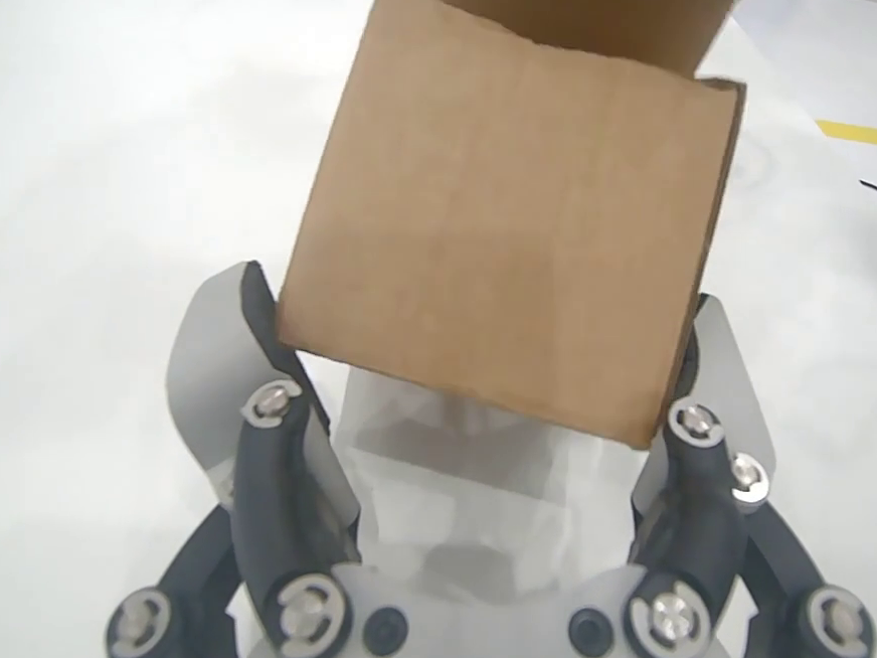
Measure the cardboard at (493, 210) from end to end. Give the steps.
Physical span ≈ 8.3 cm
Edge pixels: (322, 158), (700, 273)
Apparent span = √((700 − 322)² + (273 − 158)²) = 395 px
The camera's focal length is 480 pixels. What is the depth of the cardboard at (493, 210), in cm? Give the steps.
Depth = focal length × physical span ÷ apparent span = 480 × 8.3 ÷ 395 = 10.1 cm
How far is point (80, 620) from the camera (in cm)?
11.0
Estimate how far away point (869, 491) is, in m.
0.168
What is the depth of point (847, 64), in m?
1.893
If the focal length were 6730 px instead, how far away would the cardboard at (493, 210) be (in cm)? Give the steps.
Depth = focal length × physical span ÷ apparent span = 6730 × 8.3 ÷ 395 = 141.4 cm
